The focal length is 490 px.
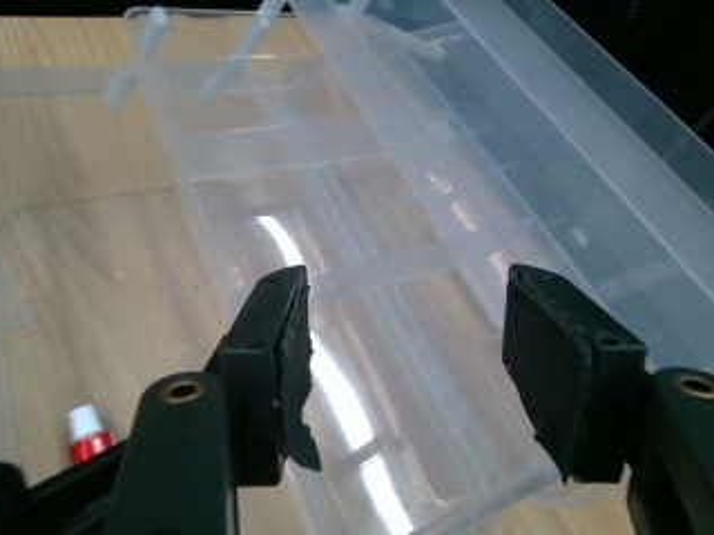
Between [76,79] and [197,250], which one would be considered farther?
[197,250]

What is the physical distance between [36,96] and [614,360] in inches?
12.84

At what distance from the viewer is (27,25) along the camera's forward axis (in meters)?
0.445

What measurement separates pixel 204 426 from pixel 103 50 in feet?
1.638

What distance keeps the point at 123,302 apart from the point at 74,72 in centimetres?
14.2

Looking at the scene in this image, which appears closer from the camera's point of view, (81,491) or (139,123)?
(81,491)

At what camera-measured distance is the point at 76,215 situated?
1.133ft

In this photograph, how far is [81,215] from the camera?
0.346 meters

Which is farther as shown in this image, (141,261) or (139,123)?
(139,123)

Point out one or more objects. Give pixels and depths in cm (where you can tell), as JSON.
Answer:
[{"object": "small red-capped tube", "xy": [88, 433], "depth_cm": 25.0}, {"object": "clear divided tray", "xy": [364, 257]}]

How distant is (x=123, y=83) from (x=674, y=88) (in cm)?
203.6

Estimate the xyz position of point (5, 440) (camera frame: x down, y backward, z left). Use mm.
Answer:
(91, -258, 185)

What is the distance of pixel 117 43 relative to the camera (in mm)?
462

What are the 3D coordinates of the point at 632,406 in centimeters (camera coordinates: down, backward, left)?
(2.1, -7.1, -4.1)

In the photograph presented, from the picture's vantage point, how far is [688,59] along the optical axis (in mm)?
1680

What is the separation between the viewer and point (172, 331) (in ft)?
1.030

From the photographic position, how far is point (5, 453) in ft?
0.835

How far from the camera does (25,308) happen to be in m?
0.299
